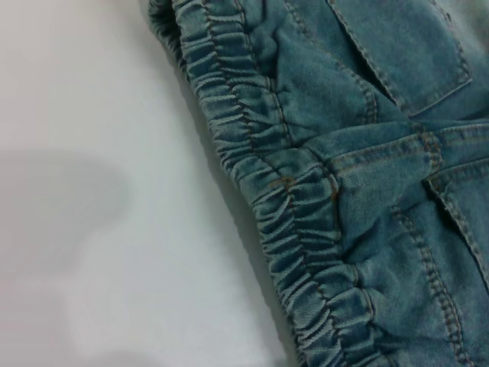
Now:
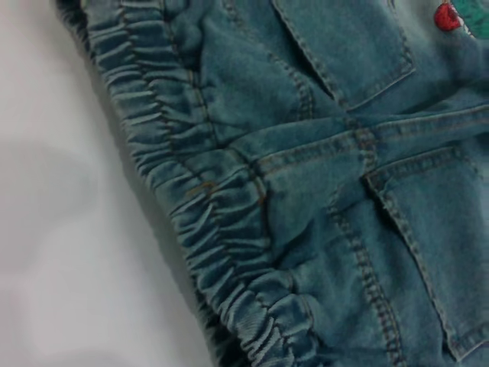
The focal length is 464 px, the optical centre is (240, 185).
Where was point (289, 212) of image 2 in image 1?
[358, 207]
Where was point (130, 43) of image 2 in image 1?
[216, 52]
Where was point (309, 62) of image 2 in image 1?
[372, 71]
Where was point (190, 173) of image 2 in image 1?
[270, 168]
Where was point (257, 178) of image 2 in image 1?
[330, 175]
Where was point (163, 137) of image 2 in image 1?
[245, 135]
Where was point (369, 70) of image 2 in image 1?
[428, 79]
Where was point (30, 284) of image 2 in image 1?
[133, 261]
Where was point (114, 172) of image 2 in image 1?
[201, 167]
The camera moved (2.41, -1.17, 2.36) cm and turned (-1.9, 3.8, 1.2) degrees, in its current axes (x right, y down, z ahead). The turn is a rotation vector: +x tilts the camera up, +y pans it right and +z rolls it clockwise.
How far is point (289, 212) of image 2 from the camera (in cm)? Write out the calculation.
In image 1: (358, 207)
Lens distortion: small
With the camera's turn undone = (358, 207) rotated by (1.9, -3.8, -1.2) degrees = (326, 189)
Shift in x = 326 - 289 = 37 px
Pixels from centre = 326 - 240 = 86 px
Depth = (focal length × move right - pixels from centre × move ahead) / shift = (464 × 2.41 - 86 × 2.36) / 37 = (1118.24 - 202.96) / 37 = 915.28 / 37 = 24.7 cm
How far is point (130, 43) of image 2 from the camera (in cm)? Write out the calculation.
In image 1: (216, 52)
Lens distortion: small
With the camera's turn undone = (216, 52) rotated by (1.9, -3.8, -1.2) degrees = (182, 35)
Shift in x = 182 - 130 = 52 px
Pixels from centre = 182 - 240 = -58 px
Depth = (focal length × move right - pixels from centre × move ahead) / shift = (464 × 2.41 - (-58) × 2.36) / 52 = (1118.24 - (-136.88)) / 52 = 1255.12 / 52 = 24.1 cm
